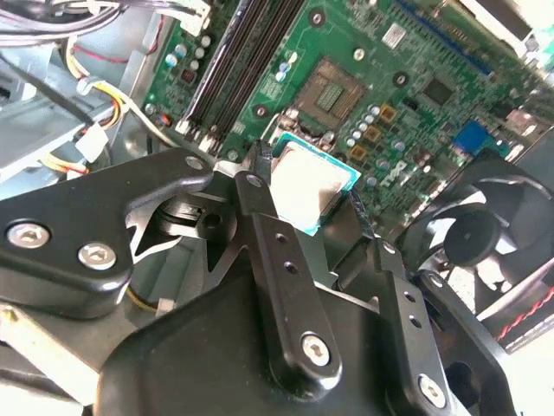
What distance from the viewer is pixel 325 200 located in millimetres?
153

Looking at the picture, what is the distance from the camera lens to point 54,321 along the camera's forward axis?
0.202 feet

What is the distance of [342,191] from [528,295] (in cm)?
10.4

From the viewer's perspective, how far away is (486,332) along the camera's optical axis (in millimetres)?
108

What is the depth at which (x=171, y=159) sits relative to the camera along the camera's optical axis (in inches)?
4.08

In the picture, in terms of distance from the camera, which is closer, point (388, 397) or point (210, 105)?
point (388, 397)

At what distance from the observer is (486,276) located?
0.19 metres

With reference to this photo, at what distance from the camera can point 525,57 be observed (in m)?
0.18

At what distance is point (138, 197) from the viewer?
0.275ft

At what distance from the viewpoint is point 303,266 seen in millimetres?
85

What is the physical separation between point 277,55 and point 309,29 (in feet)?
0.09

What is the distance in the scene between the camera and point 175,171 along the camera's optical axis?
9.9 cm

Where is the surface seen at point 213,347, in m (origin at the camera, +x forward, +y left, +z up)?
(0.063, 0.011, -0.026)

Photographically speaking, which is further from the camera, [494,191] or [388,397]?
[494,191]

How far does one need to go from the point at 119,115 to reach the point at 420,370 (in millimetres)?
243

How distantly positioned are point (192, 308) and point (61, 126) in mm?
171

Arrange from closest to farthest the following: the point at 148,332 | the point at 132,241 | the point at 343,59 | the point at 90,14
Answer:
the point at 148,332 < the point at 132,241 < the point at 90,14 < the point at 343,59

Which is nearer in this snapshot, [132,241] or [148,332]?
[148,332]

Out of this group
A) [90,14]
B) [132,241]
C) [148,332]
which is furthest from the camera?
[90,14]

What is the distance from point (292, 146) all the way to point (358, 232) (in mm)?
44

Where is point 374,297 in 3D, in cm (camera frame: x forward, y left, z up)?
(10.3, -3.0, -2.8)

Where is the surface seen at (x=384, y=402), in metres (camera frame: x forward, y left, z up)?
(0.071, -0.023, -0.041)
